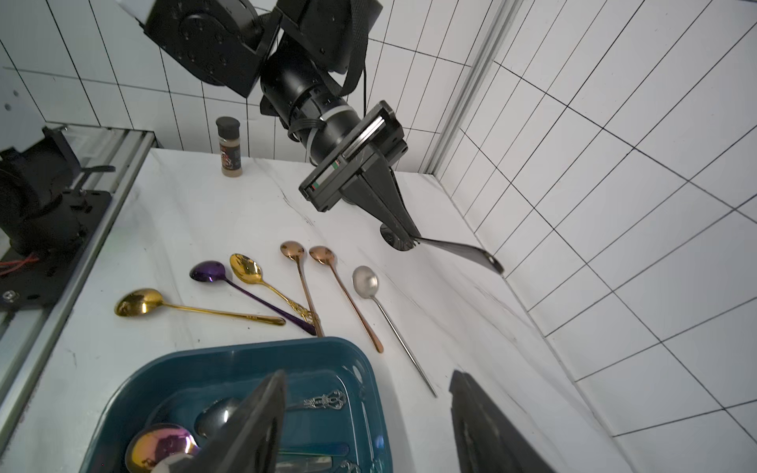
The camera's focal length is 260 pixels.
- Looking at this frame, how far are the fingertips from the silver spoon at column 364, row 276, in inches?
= 14.0
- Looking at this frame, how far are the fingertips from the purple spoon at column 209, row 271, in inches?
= 14.9
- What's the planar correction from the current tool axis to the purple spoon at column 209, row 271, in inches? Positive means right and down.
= [-9.3, 5.1]
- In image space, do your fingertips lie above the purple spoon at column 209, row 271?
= no
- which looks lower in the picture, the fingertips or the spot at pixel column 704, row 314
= the fingertips
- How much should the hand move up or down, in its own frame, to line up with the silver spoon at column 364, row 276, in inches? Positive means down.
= 6.7
